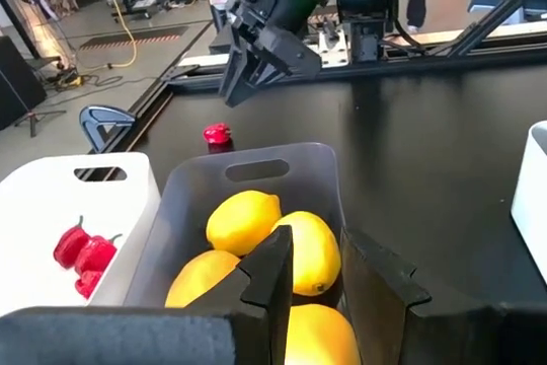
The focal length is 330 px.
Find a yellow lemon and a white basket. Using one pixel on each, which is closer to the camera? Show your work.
Yellow lemon: at (212, 265), depth: about 22.0 cm
White basket: at (16, 222), depth: about 30.6 cm
Depths: 22.0 < 30.6
Closer: yellow lemon
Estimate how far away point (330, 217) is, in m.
0.305
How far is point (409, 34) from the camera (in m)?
0.616
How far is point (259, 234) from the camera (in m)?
0.268
